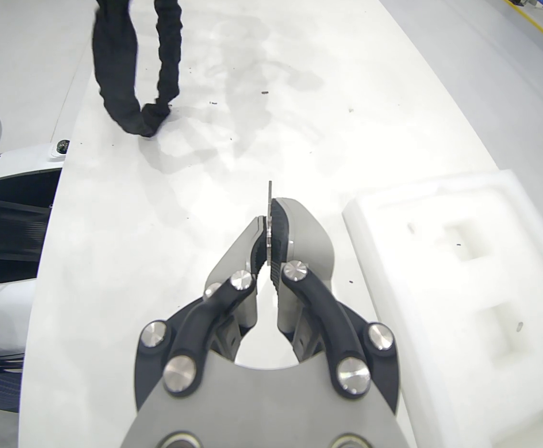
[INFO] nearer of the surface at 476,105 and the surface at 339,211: the surface at 339,211
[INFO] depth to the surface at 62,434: 19cm
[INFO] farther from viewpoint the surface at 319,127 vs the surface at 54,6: the surface at 54,6
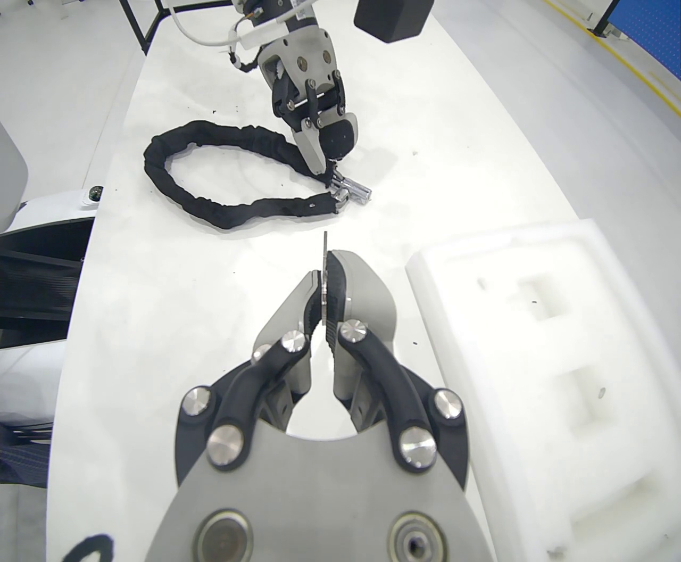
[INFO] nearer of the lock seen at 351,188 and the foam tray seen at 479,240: the foam tray
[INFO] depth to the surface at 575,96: 148cm
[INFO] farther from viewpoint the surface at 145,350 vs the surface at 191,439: the surface at 145,350
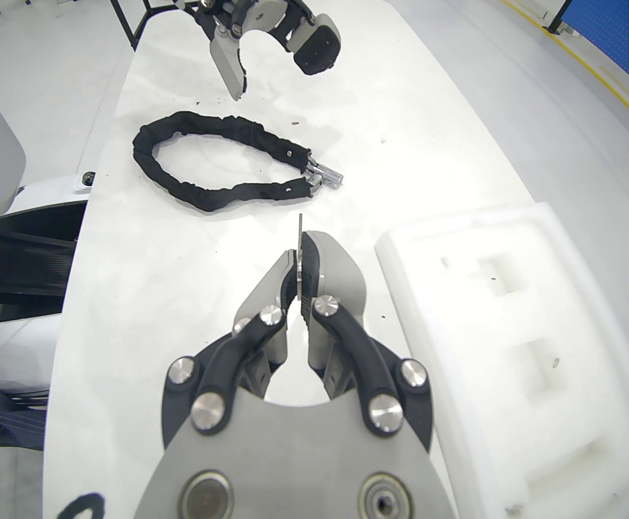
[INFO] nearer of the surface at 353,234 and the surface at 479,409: the surface at 479,409
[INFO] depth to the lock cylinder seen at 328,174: 30cm
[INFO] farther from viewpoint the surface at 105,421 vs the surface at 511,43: the surface at 511,43
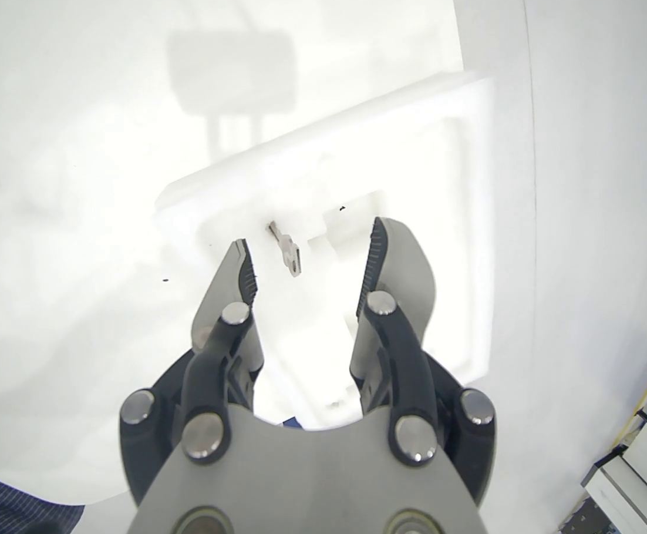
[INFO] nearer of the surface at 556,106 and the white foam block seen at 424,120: the white foam block seen at 424,120
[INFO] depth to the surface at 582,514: 380cm
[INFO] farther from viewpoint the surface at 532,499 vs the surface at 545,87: the surface at 532,499
